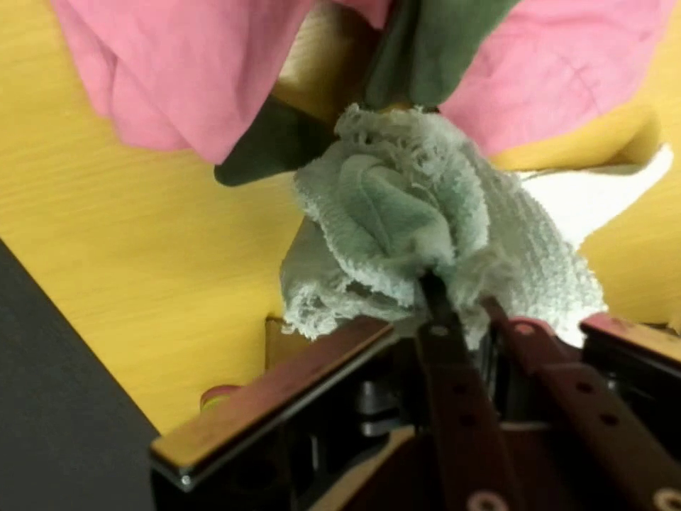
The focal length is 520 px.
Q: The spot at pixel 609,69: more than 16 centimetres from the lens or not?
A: Yes.
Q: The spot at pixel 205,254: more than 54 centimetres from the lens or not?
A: No.
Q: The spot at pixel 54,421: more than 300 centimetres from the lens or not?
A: No.
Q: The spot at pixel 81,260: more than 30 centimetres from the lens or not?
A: Yes.
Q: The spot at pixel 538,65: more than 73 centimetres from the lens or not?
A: No.
